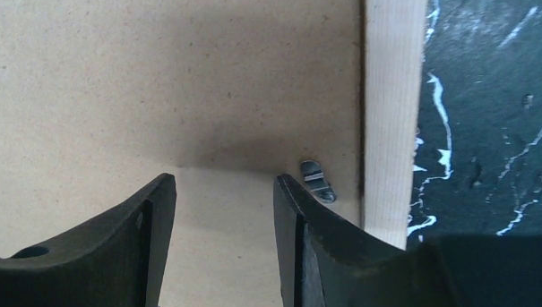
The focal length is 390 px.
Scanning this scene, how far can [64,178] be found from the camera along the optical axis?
17.6cm

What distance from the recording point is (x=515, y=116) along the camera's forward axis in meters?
0.131

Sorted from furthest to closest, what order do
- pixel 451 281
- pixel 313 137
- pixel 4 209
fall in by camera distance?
pixel 4 209
pixel 313 137
pixel 451 281

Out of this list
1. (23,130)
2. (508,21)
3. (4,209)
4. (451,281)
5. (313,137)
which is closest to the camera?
(451,281)

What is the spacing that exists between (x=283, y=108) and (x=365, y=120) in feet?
0.091

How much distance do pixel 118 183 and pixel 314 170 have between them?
88mm

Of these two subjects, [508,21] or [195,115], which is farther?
[195,115]

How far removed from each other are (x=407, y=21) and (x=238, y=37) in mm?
50

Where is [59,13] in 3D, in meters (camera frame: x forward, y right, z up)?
(0.126, -0.073, 0.048)

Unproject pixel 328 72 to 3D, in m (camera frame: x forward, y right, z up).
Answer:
(0.126, 0.018, 0.026)

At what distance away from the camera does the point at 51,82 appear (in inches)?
5.66

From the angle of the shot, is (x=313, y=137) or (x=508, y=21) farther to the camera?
(x=313, y=137)

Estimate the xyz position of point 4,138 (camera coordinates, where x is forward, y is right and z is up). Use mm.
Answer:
(167, -121, 7)

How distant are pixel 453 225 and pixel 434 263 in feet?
0.460

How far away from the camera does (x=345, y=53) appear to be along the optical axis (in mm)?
121

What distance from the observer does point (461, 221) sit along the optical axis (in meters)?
0.161

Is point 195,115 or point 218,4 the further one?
point 195,115

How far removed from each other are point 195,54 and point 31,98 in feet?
0.251

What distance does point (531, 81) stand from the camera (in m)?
0.124

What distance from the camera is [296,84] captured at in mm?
130

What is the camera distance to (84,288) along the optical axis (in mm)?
62

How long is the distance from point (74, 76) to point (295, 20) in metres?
0.085

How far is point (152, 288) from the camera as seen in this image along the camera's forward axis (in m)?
0.111
